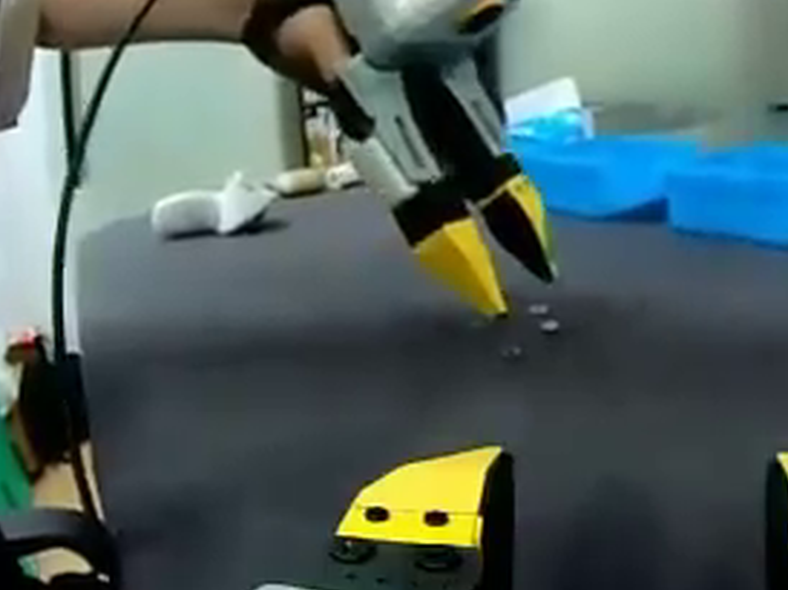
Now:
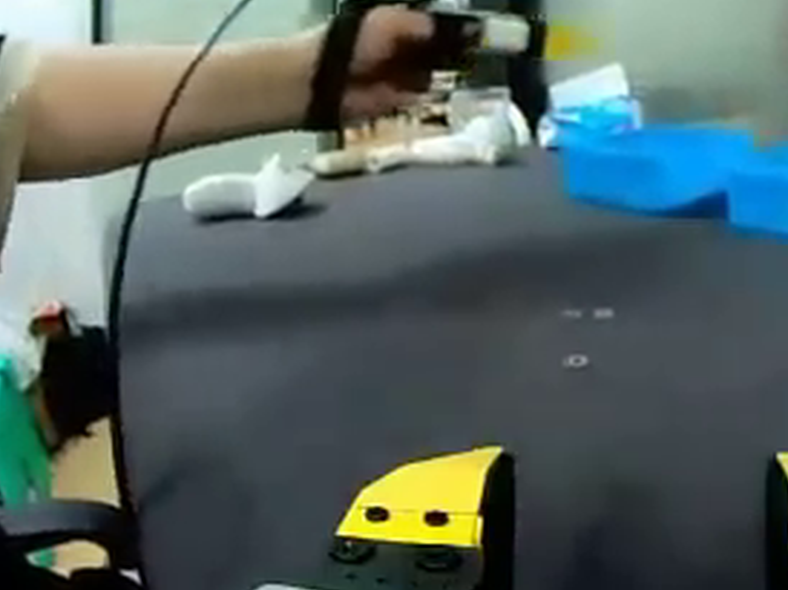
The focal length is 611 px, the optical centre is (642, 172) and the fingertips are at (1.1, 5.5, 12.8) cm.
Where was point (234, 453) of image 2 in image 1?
[209, 469]
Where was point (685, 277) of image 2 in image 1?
[634, 279]
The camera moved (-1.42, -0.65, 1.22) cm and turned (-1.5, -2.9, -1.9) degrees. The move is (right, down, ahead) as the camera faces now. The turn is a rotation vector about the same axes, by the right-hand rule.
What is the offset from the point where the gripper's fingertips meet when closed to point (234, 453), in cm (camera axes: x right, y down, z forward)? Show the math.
In image 1: (209, 469)
Lens distortion: too large to triangulate
Depth by eye ≈ 17.1 cm
Right of the camera ≈ -15.1 cm
Down from the camera ≈ 10.4 cm
From the fingertips = (right, down, depth) - fingertips = (-15.1, 10.4, 17.1) - (1.1, 5.5, 12.8) = (-16.2, 4.9, 4.3) cm
Between the fingers? no
